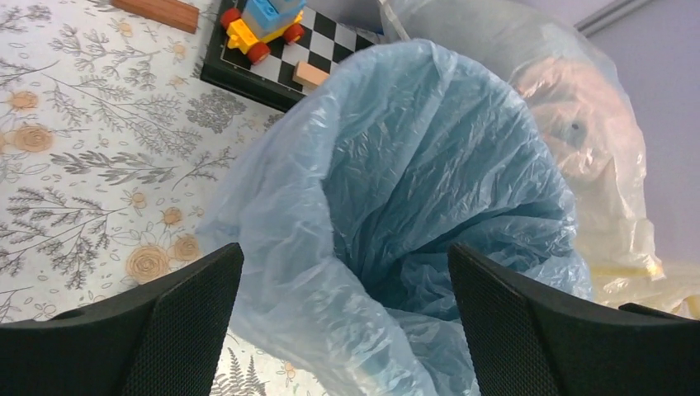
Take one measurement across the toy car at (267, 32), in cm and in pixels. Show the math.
Physical span ≈ 10.1 cm
Endpoints: (226, 32), (304, 32)
Span in pixels = 304 - 226 = 78 px
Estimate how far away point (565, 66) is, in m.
0.421
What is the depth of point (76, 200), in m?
0.347
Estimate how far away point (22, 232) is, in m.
0.320
